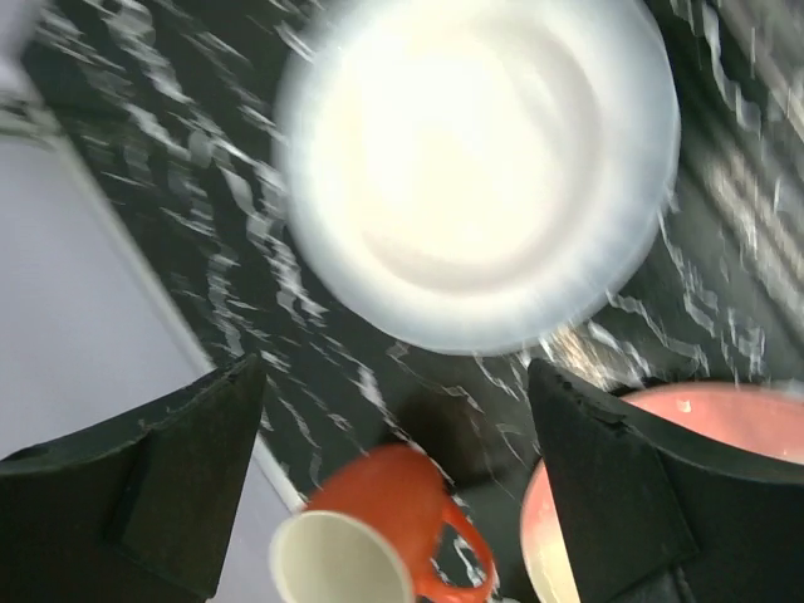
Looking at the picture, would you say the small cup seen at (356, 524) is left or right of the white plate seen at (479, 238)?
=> Left.
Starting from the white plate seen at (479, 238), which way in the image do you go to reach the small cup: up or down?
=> Down.
